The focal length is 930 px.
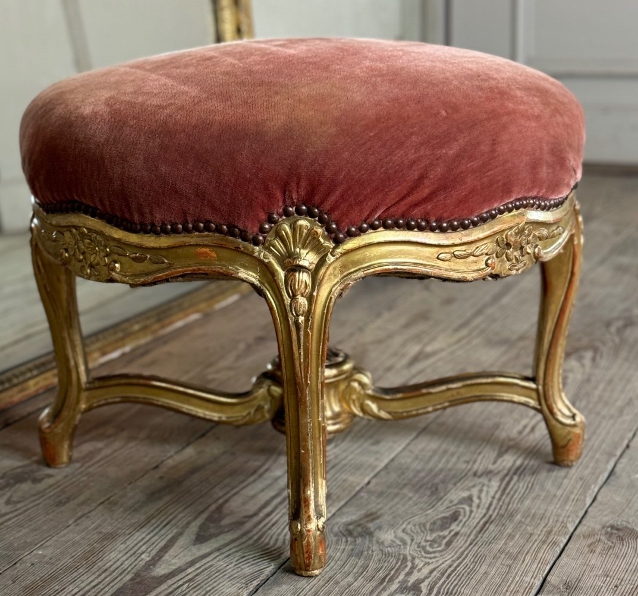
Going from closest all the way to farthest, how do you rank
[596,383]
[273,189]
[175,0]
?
1. [273,189]
2. [596,383]
3. [175,0]

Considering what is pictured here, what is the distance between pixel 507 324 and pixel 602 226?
667 millimetres

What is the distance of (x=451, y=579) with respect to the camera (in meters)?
0.93

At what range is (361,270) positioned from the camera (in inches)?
34.5

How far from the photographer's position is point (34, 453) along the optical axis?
1.24 metres

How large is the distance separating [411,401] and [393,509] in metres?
0.13

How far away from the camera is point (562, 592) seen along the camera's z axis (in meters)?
0.90

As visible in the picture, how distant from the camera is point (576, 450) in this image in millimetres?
1139

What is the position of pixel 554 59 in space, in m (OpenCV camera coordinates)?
(0.66, -0.67, 2.61)

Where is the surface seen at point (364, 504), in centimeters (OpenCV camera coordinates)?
(5, 24, 108)

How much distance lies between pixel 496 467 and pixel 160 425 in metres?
0.46

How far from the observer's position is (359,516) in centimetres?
105

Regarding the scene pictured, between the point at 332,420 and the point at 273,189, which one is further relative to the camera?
the point at 332,420

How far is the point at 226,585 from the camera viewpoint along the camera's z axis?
938 mm

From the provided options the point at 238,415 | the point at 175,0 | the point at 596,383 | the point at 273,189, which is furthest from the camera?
the point at 175,0

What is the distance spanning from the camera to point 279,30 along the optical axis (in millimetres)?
1940

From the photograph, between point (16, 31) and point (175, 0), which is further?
point (175, 0)

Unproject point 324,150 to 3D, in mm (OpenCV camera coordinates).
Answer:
(5, -130, 822)

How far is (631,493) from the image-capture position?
3.51 feet

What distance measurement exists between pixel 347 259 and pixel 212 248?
13cm

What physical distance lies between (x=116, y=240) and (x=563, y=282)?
1.66 ft

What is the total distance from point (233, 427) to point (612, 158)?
1.78m

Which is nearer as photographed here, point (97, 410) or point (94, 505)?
point (94, 505)
